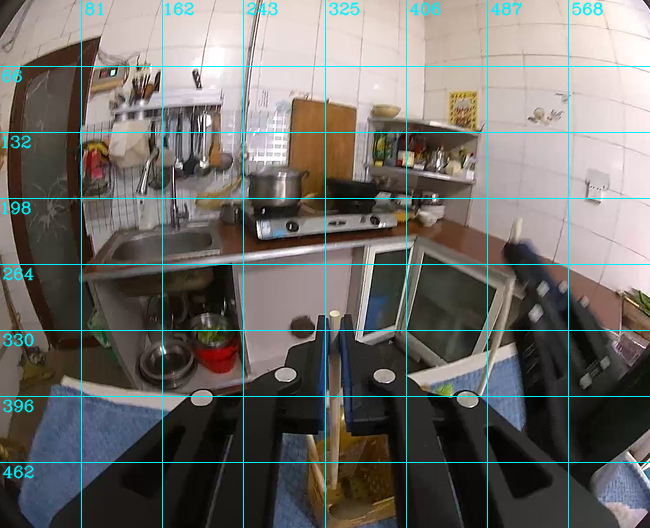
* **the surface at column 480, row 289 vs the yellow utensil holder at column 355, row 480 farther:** The surface at column 480, row 289.
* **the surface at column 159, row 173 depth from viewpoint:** 43.2 in.
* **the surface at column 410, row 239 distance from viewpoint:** 51.1 in.
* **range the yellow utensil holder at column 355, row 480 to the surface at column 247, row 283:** 33.8 in.
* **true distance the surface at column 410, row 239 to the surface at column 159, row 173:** 51.7 in.
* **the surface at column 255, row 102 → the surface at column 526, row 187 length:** 62.8 in.
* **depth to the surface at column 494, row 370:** 17.6 in.
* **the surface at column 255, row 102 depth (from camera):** 48.0 in.
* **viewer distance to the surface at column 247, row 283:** 40.3 in.
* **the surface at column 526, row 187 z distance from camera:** 46.3 in.
